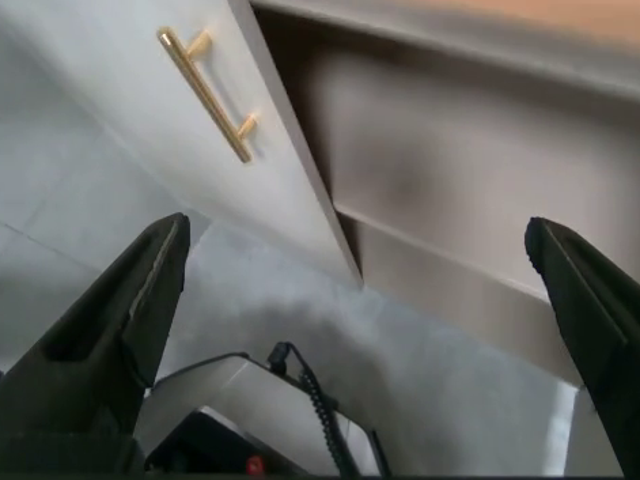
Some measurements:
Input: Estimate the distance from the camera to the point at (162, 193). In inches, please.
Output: around 33.7 inches
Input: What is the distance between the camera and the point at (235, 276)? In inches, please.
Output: around 40.0 inches
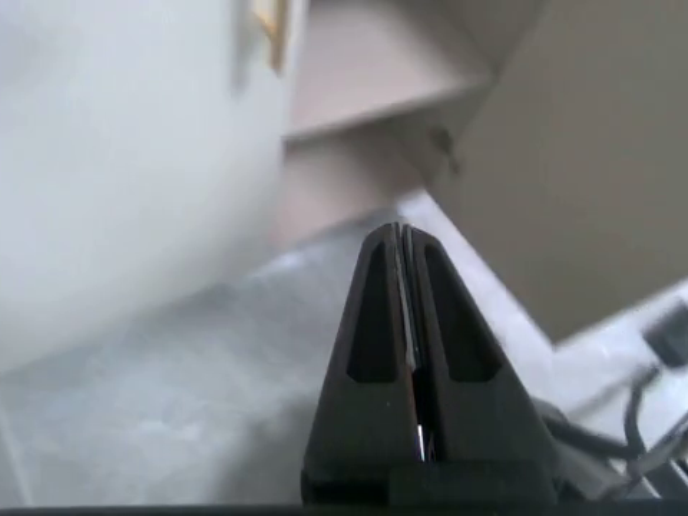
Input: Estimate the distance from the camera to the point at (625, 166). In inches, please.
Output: around 24.7 inches
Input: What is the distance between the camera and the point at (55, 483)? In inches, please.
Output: around 26.9 inches
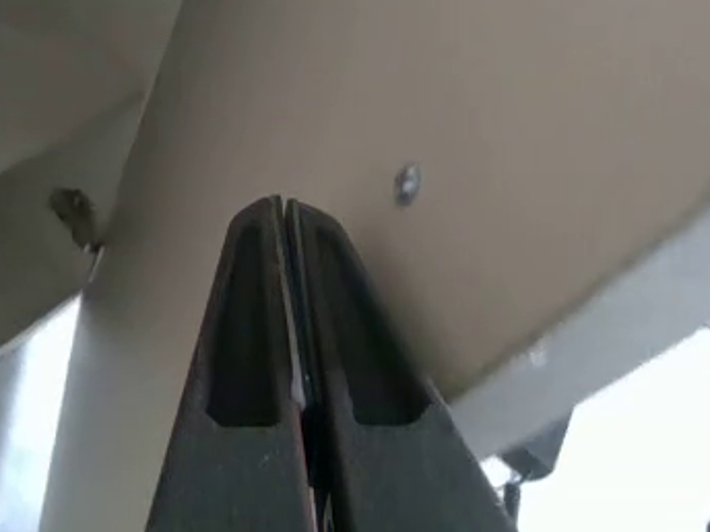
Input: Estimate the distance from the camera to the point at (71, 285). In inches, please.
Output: around 26.3 inches
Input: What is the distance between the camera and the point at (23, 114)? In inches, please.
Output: around 16.4 inches
